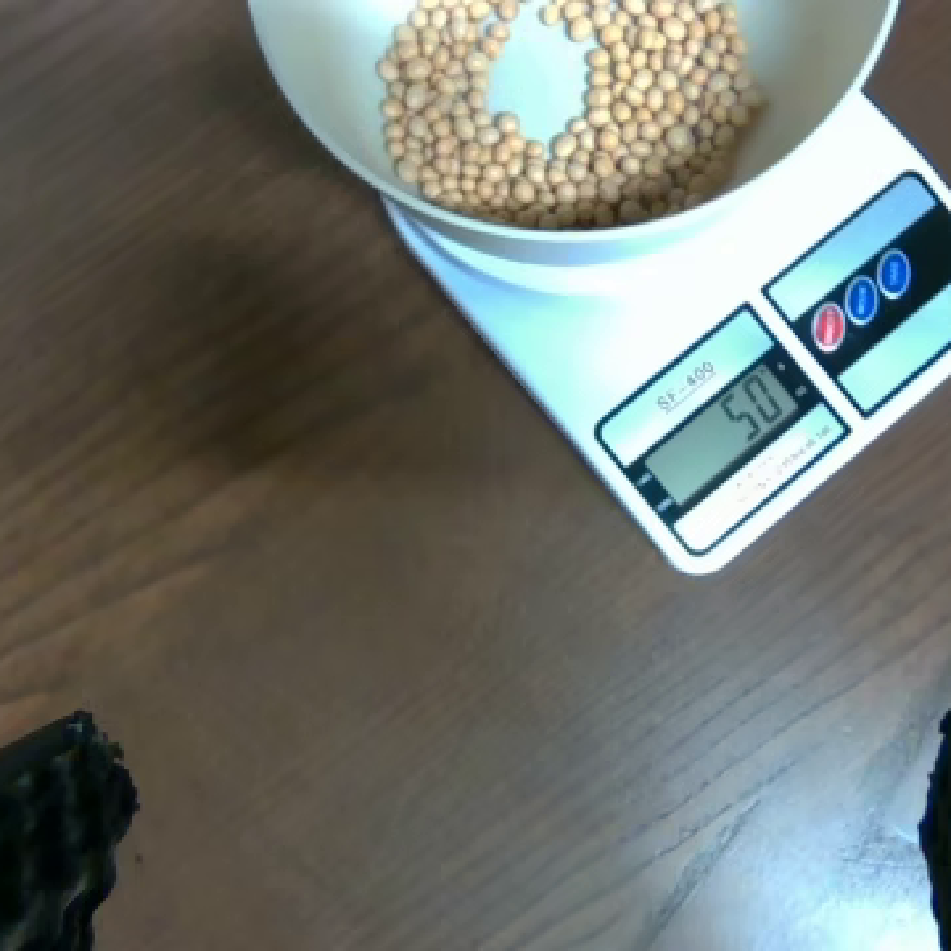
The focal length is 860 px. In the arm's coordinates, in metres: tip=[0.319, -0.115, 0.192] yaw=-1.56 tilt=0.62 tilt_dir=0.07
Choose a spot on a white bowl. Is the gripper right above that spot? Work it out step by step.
White bowl: at (828, 40)
Spot straight below the gripper: (556, 668)
Offset right in the image ~ 0.076 m
Offset up in the image ~ 0.175 m
Image right, in the arm's axes = (cos(yaw), sin(yaw)) = (cos(-1.56), sin(-1.56)) = (0.011, -1.000)
Image up, in the arm's axes = (-sin(yaw), cos(yaw)) = (1.000, 0.011)
Move = offset right * image right + offset up * image up = 0.076 * (0.011, -1.000) + 0.175 * (1.000, 0.011) = (0.176, -0.074) m
Target = tip + move = (0.319, -0.115) + (0.176, -0.074) = (0.495, -0.189) m
Distance to move = sqrt(0.176**2 + (-0.074)**2) = 0.191 m
Lined up (within 0.02 m)? 0.191 >= 0.02, so no
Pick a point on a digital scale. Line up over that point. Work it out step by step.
Digital scale: at (722, 357)
Spot straight below the gripper: (556, 668)
Offset right in the image ~ 0.055 m
Offset up in the image ~ 0.103 m
Image right, in the arm's axes = (cos(yaw), sin(yaw)) = (cos(-1.56), sin(-1.56)) = (0.011, -1.000)
Image up, in the arm's axes = (-sin(yaw), cos(yaw)) = (1.000, 0.011)
Move = offset right * image right + offset up * image up = 0.055 * (0.011, -1.000) + 0.103 * (1.000, 0.011) = (0.104, -0.054) m
Target = tip + move = (0.319, -0.115) + (0.104, -0.054) = (0.423, -0.169) m
Distance to move = sqrt(0.104**2 + (-0.054)**2) = 0.117 m
Lined up before the move (within 0.02 m)? 0.117 >= 0.02, so no
